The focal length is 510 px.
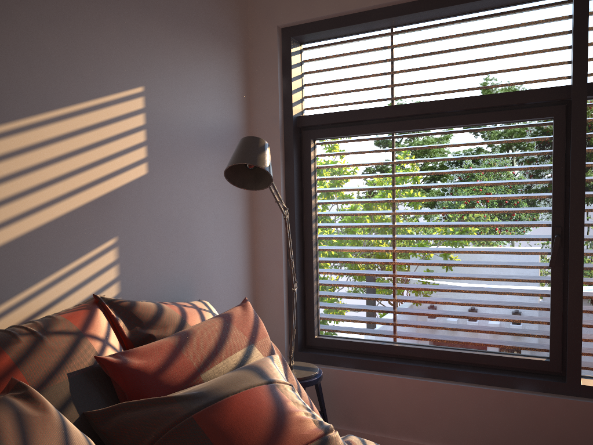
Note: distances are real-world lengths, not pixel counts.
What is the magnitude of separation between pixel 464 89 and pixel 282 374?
1788 mm

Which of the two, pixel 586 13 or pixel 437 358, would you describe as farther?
pixel 437 358

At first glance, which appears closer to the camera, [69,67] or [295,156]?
[69,67]

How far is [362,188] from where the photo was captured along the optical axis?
116 inches

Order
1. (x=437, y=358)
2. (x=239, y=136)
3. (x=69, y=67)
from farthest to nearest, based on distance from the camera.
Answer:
(x=239, y=136)
(x=437, y=358)
(x=69, y=67)

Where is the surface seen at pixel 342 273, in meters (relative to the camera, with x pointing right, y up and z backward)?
(0.27, -0.30, -3.01)

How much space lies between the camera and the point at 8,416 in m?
1.12

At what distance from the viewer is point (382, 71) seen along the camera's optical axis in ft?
9.40

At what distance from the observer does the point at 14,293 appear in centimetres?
170

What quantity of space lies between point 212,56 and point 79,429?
1.98m

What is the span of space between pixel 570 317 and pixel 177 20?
2.31 m

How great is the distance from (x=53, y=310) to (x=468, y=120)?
6.85 feet

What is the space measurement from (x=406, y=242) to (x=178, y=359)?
5.25 ft

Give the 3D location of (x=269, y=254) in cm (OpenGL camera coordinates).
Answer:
(-16, -19, -303)

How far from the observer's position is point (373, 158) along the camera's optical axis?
291 centimetres

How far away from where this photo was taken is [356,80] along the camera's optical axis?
294 cm

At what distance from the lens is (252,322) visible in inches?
76.7

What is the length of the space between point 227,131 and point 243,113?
21cm

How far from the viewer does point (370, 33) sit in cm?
289

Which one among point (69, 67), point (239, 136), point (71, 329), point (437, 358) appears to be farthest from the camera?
point (239, 136)

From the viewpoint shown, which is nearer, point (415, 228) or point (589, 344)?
point (589, 344)

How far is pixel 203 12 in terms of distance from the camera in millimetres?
2664

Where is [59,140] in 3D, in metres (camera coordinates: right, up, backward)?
(-0.86, 0.30, -1.88)
